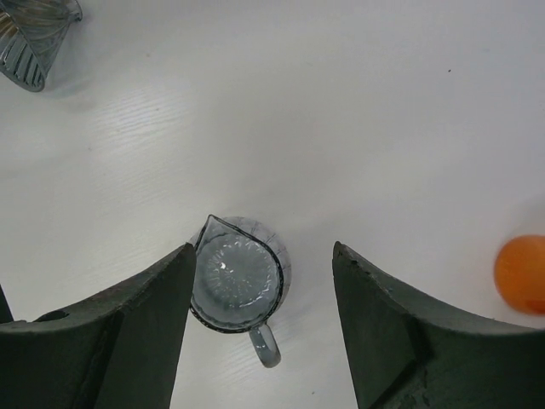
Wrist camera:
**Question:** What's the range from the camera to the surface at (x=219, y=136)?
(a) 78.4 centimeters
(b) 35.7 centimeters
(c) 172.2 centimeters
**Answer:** (b)

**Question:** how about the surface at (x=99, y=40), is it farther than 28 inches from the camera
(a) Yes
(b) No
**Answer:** (b)

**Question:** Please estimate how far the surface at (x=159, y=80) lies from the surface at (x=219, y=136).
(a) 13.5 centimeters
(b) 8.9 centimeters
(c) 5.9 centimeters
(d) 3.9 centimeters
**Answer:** (b)

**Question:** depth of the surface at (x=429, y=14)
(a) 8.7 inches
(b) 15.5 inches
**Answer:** (b)

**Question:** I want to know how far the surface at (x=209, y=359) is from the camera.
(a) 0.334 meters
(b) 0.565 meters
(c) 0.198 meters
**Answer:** (a)

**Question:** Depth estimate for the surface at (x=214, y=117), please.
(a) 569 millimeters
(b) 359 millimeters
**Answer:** (b)

